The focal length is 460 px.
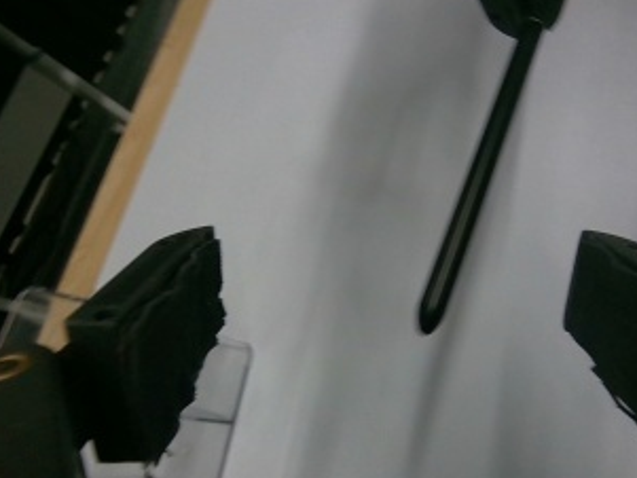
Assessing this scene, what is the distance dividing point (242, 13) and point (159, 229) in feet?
0.720

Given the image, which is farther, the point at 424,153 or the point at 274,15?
the point at 274,15

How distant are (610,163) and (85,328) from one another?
0.215 metres

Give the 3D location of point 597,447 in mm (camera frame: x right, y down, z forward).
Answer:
(103, 77, 161)

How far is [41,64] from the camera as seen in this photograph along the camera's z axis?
5.388 feet

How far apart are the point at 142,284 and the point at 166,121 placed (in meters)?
0.385

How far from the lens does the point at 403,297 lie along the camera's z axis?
0.228m

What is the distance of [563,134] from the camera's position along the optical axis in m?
0.214

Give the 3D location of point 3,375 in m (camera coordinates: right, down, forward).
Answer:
(-0.042, 0.018, 0.064)

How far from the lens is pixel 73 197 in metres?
1.895

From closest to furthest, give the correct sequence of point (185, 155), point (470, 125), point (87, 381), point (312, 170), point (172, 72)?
1. point (87, 381)
2. point (470, 125)
3. point (312, 170)
4. point (185, 155)
5. point (172, 72)

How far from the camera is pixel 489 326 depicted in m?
0.199

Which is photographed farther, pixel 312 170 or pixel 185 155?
pixel 185 155

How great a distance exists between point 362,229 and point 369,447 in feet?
0.369

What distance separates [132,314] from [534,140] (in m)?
0.212

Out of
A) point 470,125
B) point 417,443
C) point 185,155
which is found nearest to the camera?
point 417,443

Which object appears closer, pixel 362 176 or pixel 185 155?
pixel 362 176

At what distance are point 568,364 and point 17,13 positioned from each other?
2.153 m

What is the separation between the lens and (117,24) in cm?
205.9

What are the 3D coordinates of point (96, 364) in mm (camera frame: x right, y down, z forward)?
(-31, 18, 67)

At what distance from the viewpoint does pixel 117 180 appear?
0.466 metres

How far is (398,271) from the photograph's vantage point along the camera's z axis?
235 mm

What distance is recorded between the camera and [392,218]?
0.250 m
